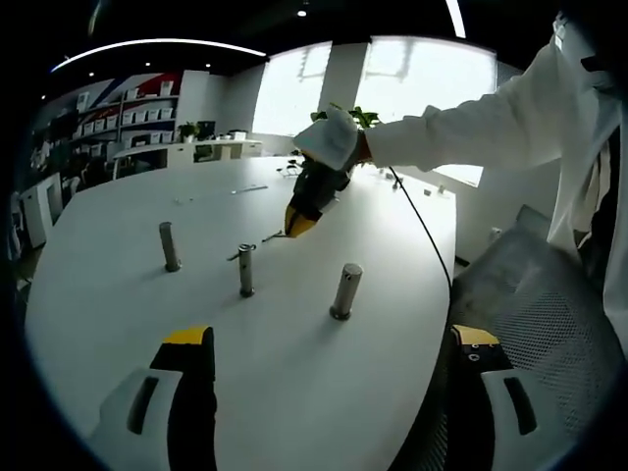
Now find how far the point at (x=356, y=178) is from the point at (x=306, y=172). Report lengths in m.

0.811 m

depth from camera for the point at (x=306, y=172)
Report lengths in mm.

309 mm

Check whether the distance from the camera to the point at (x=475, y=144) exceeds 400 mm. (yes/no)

no

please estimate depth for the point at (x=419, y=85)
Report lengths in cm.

183.9 cm

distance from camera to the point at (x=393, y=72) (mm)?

1935 mm

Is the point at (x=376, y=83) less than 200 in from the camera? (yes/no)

yes

